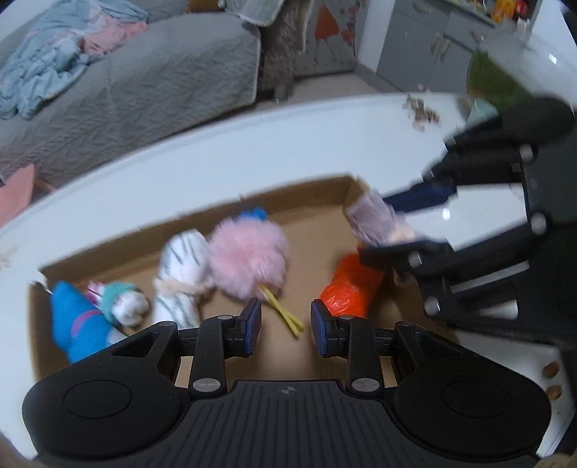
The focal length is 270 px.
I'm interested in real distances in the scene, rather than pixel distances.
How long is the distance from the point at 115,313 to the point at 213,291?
7.8 centimetres

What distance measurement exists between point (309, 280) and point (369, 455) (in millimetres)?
171

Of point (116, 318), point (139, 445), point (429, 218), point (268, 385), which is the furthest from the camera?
point (429, 218)

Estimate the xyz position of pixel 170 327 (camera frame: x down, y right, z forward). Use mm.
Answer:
(32, -46, 90)

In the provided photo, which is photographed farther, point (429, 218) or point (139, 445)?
point (429, 218)

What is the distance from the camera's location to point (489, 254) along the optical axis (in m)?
0.089

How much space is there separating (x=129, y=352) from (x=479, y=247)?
141 millimetres

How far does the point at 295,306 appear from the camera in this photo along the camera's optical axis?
19.8 centimetres

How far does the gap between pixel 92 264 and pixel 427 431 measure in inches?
9.58

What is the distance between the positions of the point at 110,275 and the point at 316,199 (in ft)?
0.641

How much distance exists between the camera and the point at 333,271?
0.697ft

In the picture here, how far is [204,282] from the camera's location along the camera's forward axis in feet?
0.587

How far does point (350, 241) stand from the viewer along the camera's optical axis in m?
0.228

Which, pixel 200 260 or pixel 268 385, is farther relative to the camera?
pixel 200 260

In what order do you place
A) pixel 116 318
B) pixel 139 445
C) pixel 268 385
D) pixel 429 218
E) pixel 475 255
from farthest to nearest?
1. pixel 429 218
2. pixel 116 318
3. pixel 475 255
4. pixel 268 385
5. pixel 139 445

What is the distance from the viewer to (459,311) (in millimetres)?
100

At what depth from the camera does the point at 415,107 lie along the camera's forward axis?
360mm

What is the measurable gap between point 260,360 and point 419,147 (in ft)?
1.057

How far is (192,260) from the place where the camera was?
0.176 metres

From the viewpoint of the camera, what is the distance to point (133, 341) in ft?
0.252

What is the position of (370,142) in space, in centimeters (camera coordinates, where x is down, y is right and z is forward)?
(-12.0, 9.6, 29.6)

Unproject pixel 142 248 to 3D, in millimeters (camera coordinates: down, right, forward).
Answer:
(5, -122, 196)

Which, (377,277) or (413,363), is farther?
(377,277)
